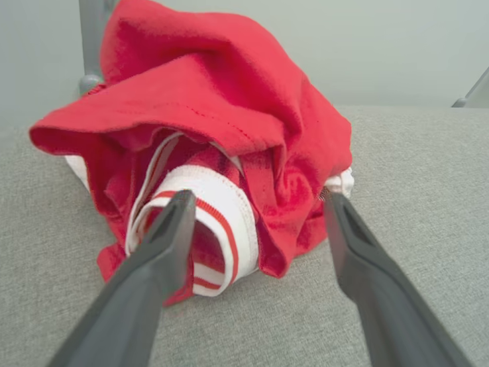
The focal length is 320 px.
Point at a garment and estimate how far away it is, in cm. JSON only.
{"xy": [207, 120], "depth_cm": 13.9}
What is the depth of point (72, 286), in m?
0.180
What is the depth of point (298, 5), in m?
0.561
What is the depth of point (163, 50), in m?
0.178
